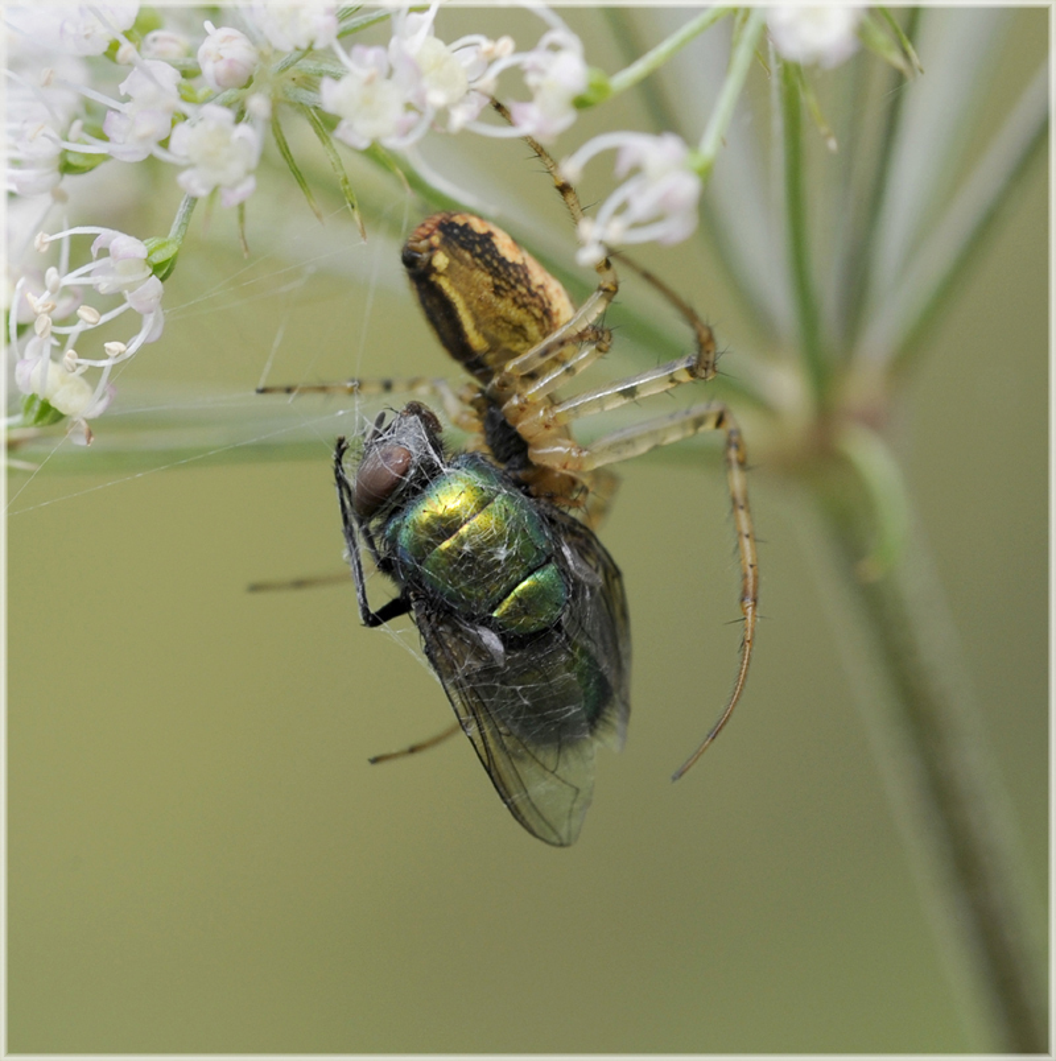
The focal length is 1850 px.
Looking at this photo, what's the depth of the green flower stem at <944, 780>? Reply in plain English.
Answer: The camera sees the green flower stem at <944, 780> at a depth of 46 mm.
